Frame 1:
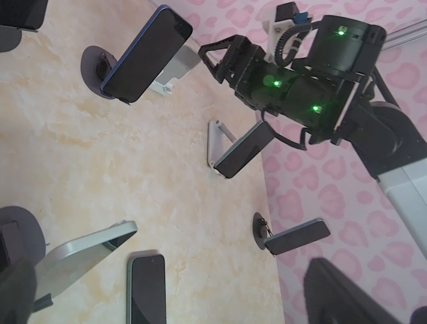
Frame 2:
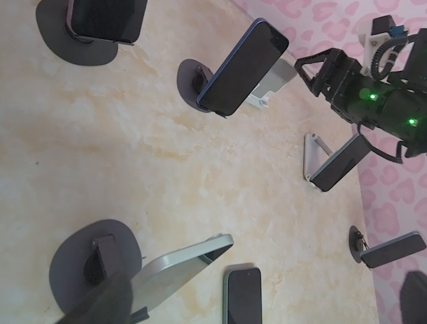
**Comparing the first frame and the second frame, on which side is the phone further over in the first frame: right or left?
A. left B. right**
A

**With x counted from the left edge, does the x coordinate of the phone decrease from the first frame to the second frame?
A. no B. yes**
A

